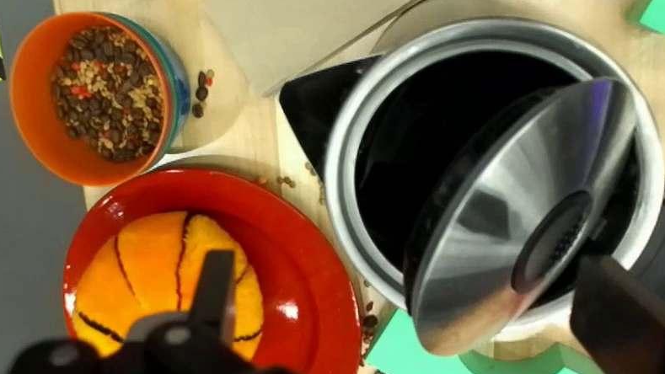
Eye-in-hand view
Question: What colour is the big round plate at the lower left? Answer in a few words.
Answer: Shiny red

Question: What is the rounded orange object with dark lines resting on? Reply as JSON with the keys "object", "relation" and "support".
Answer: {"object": "rounded orange object with dark lines", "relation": "on", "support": "plate"}

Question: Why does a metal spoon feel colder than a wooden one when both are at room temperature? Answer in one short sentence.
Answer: Metal conducts heat away from your hand faster than wood does.

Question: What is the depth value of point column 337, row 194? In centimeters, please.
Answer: around 23.9 centimeters

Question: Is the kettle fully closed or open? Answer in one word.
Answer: Open

